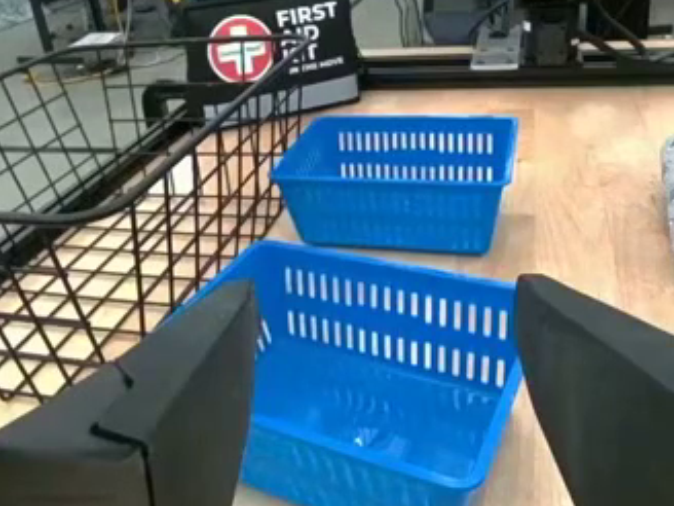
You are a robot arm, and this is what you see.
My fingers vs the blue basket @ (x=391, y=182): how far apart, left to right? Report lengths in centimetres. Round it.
Around 3 centimetres right.
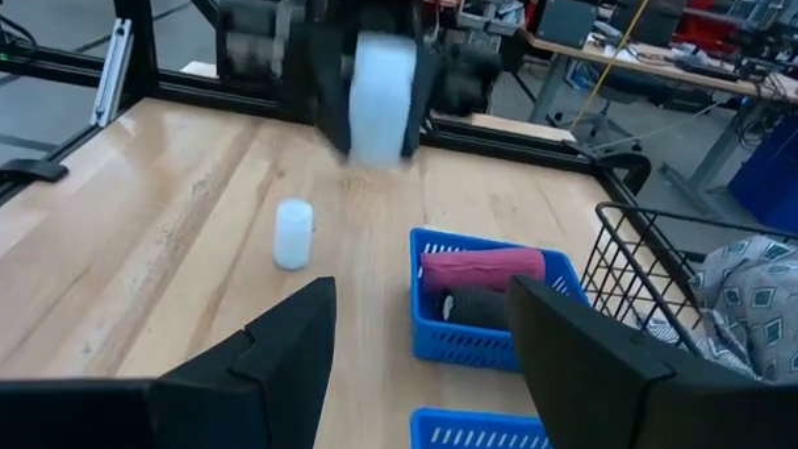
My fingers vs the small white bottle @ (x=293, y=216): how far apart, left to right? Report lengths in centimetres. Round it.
Around 9 centimetres left.
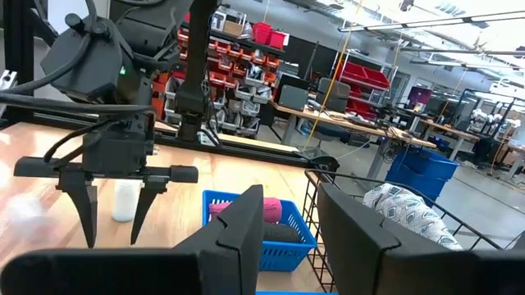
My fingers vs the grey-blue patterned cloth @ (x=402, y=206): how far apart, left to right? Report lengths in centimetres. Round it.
Around 19 centimetres right.
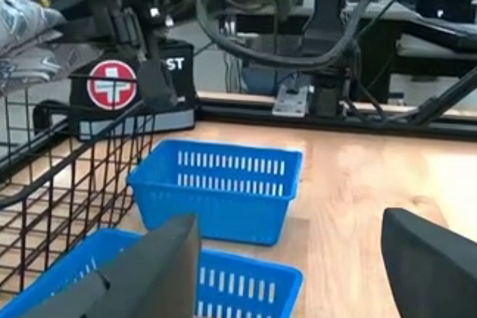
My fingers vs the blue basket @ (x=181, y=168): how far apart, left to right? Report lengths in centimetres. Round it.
Around 8 centimetres left.
